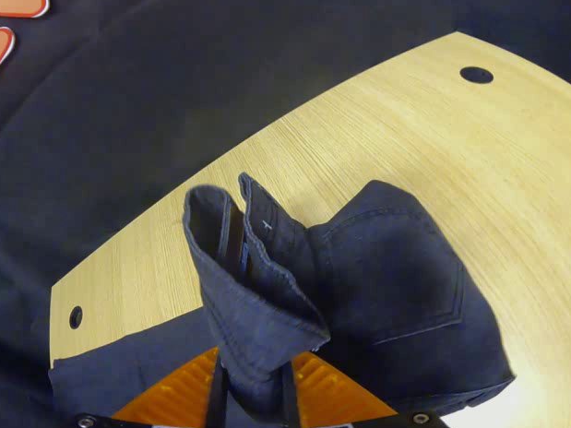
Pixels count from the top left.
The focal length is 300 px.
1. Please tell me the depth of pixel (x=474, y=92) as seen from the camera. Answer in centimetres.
30.2 centimetres.
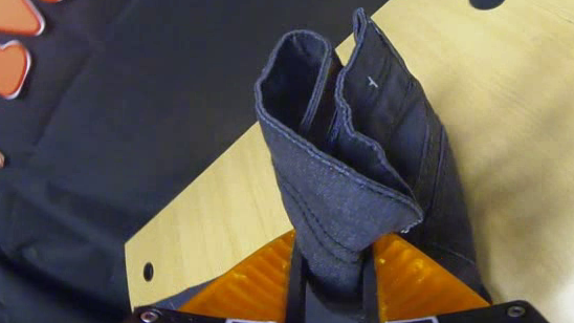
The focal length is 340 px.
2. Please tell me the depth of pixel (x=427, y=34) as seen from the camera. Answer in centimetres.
39.5 centimetres.
